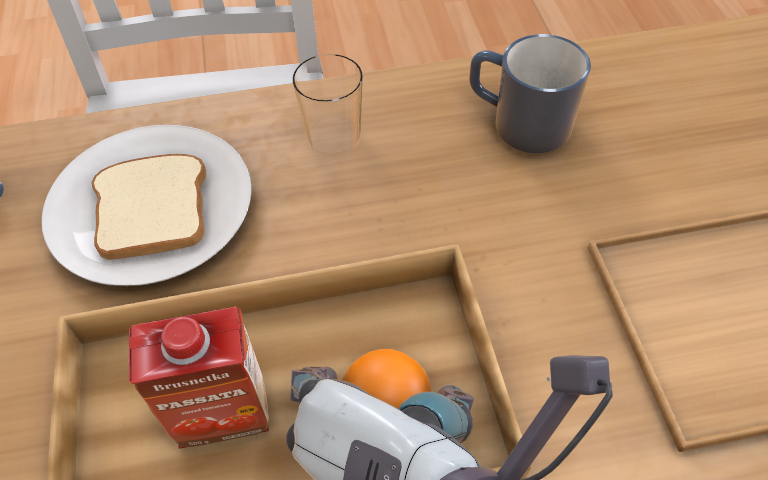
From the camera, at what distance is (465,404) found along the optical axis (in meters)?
0.525

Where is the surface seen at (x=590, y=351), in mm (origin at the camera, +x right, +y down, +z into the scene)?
(176, 95, 613)

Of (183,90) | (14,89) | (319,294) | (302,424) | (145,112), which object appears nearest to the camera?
(302,424)

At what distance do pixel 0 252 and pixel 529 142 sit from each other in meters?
0.526

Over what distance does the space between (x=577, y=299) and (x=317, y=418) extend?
0.294 metres

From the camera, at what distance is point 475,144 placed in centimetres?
75.8

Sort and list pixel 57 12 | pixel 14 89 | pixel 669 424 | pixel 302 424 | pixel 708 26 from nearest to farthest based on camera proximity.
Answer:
pixel 302 424, pixel 669 424, pixel 708 26, pixel 57 12, pixel 14 89

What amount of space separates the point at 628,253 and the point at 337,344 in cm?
28.1

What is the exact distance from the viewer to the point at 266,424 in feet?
1.843

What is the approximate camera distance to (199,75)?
1.271 metres

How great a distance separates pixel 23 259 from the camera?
2.237ft

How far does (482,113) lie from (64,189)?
437 mm

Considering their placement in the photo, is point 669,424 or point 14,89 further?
point 14,89

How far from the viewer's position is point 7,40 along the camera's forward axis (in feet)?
6.747

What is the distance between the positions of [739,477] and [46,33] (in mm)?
2110

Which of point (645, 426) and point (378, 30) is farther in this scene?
point (378, 30)

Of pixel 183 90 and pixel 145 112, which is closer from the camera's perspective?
pixel 145 112

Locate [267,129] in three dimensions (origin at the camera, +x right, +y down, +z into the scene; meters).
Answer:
(-0.125, -0.119, 0.777)

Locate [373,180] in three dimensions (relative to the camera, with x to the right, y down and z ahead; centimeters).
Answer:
(-1.1, -6.0, 73.1)

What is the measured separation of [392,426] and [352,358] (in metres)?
0.188

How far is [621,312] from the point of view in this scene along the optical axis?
2.043ft

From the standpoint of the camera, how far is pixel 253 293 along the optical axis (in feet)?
2.020

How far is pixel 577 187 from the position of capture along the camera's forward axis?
72.0cm
